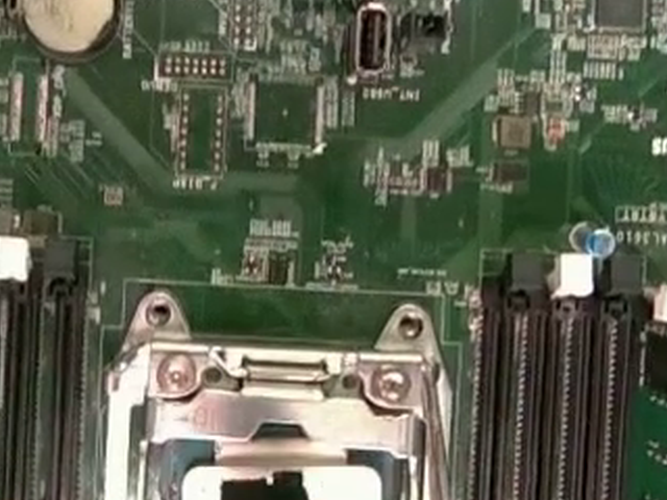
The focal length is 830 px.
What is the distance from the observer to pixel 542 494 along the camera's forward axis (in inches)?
7.64

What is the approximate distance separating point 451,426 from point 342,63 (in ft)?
0.274

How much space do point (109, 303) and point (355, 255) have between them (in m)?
0.056

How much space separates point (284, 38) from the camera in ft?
0.596

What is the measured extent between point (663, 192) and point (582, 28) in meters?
0.041

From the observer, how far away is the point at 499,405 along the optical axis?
7.54 inches

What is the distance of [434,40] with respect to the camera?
0.603 feet

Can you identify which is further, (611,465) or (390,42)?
(611,465)

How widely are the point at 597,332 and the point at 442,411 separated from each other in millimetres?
38

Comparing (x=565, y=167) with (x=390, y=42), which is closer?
(x=390, y=42)

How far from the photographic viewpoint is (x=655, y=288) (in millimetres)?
184

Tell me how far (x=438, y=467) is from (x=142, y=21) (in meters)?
0.118

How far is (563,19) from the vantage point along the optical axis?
19.0cm

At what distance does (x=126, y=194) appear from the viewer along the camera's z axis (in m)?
0.179

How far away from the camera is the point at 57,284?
0.164 m

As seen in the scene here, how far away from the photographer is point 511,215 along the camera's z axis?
0.192 m

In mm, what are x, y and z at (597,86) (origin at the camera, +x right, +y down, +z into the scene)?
(59, -37, 192)

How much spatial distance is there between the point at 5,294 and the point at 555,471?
12.6cm

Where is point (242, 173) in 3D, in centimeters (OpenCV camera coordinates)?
(-2.0, -1.7, 18.3)

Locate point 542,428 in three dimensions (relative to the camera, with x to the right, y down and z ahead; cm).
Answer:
(4.5, 3.9, 19.3)
